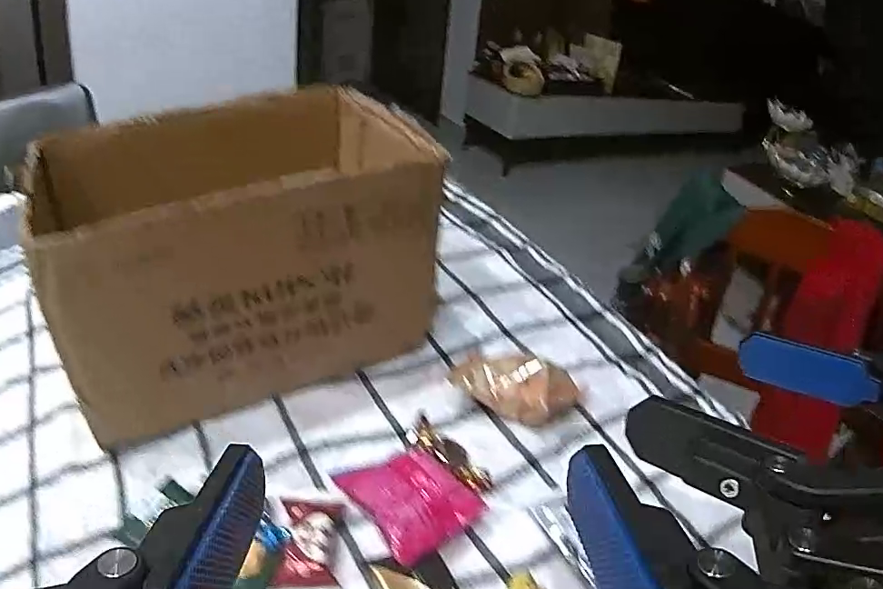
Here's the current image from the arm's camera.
which is narrower irl: the pink packet or the brown cardboard box near [217, 260]?
1. the pink packet 2. the brown cardboard box
1.
Which direction on screen, down or up, brings the brown cardboard box near [217, 260] to the pink packet?
1. up 2. down
2.
The pink packet: which way does the brown cardboard box near [217, 260] have to move to get there, right or left?
1. right 2. left
1.
